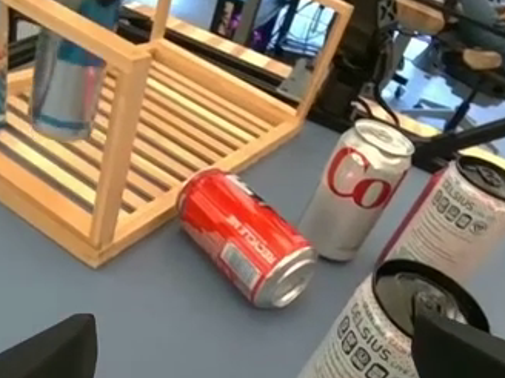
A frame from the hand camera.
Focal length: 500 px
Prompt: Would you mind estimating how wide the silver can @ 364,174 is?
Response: 6.0 cm.

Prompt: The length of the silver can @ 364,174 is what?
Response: 12.5 cm.

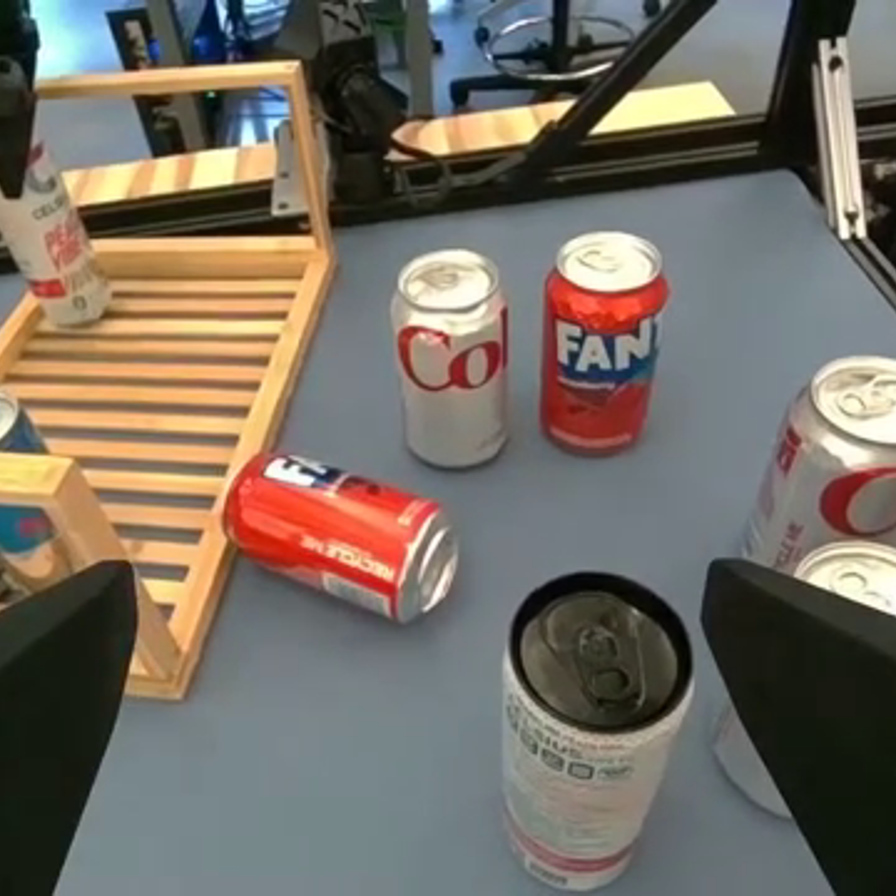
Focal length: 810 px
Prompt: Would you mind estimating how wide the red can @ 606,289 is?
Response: 5.9 cm.

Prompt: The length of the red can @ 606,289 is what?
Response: 12.7 cm.

